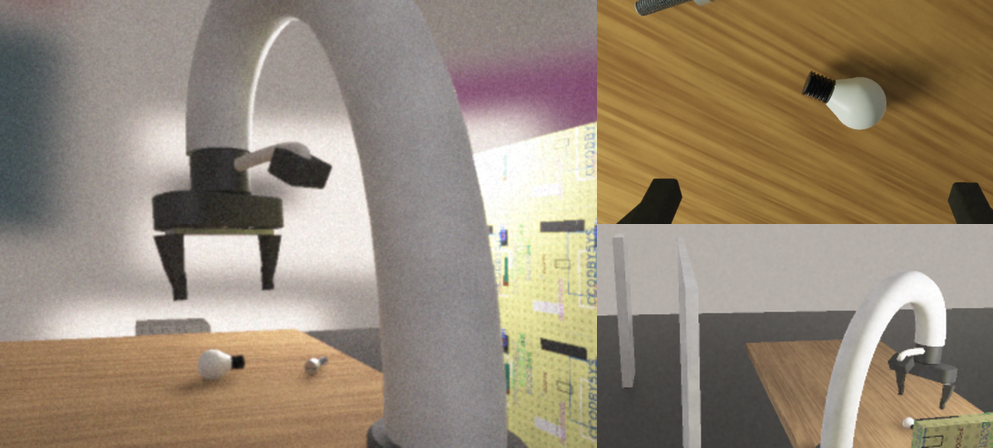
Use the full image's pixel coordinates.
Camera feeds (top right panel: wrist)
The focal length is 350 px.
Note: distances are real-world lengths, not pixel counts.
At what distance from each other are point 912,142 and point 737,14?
12.7 cm

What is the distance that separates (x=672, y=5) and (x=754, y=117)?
0.076m

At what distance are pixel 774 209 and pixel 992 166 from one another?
0.146 metres

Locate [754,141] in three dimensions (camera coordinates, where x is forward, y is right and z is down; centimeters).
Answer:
(22.1, -2.5, 1.8)

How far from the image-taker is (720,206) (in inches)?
9.81

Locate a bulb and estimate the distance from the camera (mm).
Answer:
(848, 99), 175 mm

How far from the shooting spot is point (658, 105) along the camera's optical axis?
8.43 inches

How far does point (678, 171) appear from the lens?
9.35 inches

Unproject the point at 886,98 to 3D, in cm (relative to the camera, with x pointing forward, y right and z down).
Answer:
(19.9, 5.3, -0.8)

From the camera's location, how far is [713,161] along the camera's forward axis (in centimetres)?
23.1

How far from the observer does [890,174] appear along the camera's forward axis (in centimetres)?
22.5

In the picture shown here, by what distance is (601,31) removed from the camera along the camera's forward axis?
0.195 m

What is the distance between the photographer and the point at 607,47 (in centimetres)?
19.9

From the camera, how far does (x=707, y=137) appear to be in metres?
0.223
